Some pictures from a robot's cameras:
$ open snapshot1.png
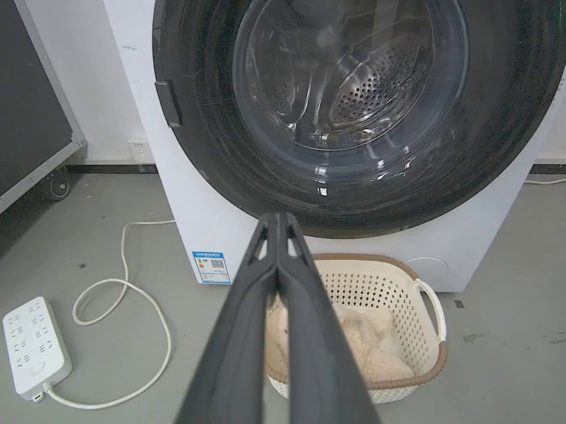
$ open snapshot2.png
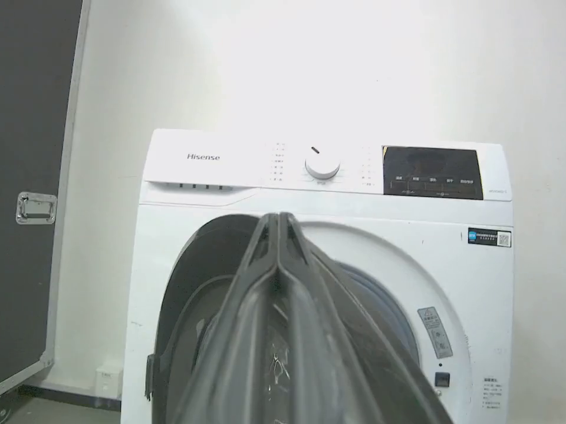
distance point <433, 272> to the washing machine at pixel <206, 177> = 15 inches.
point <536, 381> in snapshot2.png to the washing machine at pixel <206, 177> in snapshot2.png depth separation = 17 inches.
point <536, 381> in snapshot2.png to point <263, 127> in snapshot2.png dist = 50 inches.
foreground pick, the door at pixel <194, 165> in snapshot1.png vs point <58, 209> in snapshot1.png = The door at pixel <194, 165> in snapshot1.png.
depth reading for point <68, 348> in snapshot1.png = 25 inches.
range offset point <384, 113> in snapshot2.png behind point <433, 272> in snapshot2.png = 21 inches.
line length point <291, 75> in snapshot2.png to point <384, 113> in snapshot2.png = 14 inches.
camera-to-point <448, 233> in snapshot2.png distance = 17 inches.
